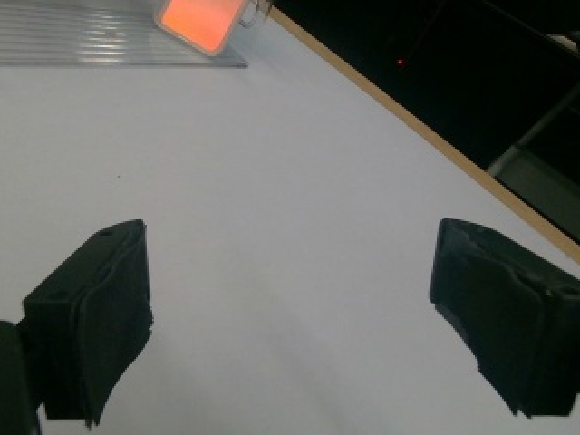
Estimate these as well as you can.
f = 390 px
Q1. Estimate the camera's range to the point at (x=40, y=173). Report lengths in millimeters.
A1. About 196 millimeters.

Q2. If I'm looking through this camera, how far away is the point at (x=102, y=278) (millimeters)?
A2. About 67 millimeters.

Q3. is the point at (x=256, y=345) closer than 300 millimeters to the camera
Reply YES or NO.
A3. YES.

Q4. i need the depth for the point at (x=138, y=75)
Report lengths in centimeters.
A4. About 29.8 centimeters.

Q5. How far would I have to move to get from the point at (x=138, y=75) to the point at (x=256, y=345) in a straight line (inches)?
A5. About 9.1 inches.

